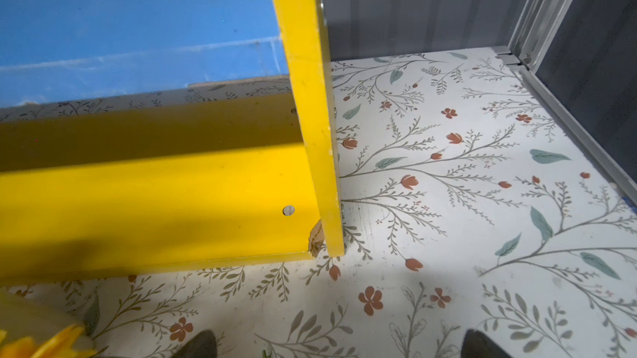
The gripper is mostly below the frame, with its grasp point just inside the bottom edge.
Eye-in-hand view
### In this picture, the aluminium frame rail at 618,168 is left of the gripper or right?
right

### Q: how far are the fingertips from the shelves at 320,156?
7.4 cm

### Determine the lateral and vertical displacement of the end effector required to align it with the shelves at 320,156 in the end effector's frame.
1.1 cm left / 5.3 cm up

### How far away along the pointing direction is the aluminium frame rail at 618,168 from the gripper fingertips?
18.7 cm

